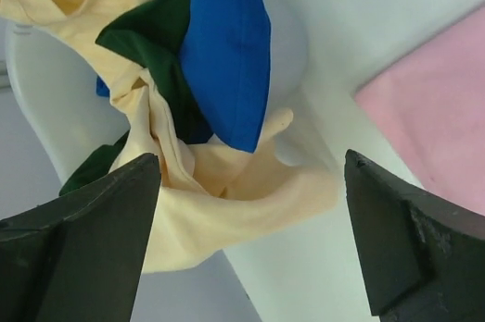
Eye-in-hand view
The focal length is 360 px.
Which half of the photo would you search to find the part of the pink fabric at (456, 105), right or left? right
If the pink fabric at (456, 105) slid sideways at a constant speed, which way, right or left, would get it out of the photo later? left
